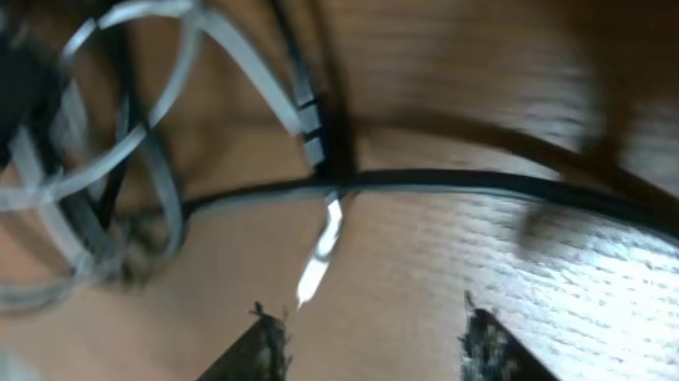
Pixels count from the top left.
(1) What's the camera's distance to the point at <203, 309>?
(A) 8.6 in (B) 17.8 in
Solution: (A)
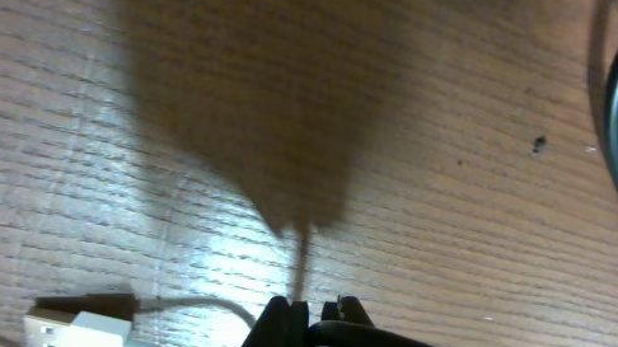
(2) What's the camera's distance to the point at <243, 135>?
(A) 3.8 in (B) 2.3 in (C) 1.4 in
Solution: (A)
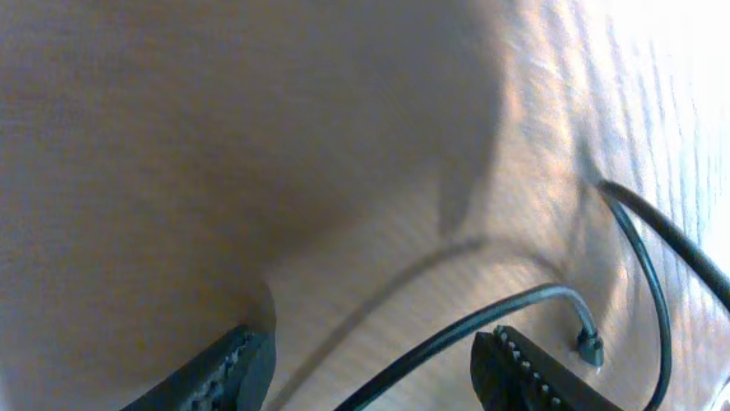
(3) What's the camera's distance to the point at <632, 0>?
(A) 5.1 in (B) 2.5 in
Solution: (A)
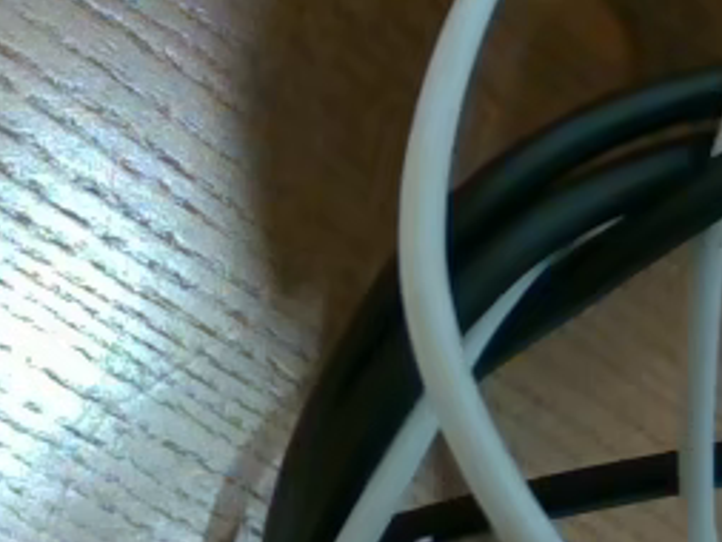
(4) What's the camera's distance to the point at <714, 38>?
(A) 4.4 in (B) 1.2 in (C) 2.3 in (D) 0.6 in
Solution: (A)
